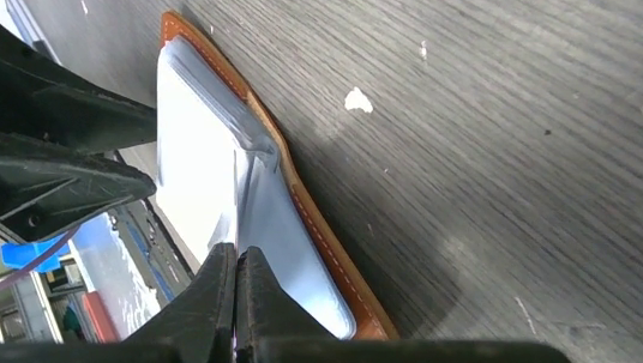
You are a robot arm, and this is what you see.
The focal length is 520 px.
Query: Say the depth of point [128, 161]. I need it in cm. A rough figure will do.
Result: 36 centimeters
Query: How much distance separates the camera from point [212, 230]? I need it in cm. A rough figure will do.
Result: 21 centimeters
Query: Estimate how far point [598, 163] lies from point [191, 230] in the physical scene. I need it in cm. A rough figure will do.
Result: 17 centimeters
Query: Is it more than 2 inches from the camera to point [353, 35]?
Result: yes
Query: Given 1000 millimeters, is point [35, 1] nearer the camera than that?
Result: yes
